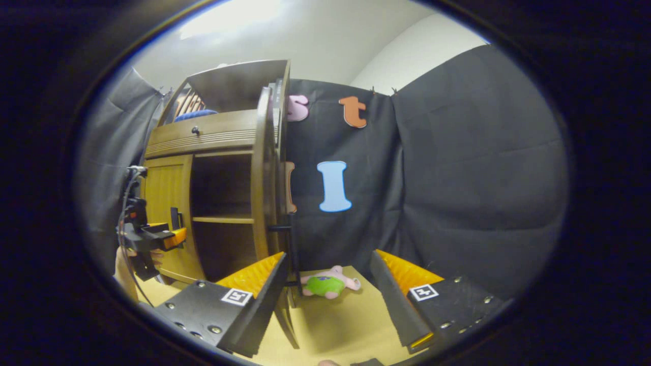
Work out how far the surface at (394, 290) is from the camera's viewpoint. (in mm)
77
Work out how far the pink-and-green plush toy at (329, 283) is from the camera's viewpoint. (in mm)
487
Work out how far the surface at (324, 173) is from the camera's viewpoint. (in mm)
874
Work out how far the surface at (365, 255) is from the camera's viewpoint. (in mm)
891
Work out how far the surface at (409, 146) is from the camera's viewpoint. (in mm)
937
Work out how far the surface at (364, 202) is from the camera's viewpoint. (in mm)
907
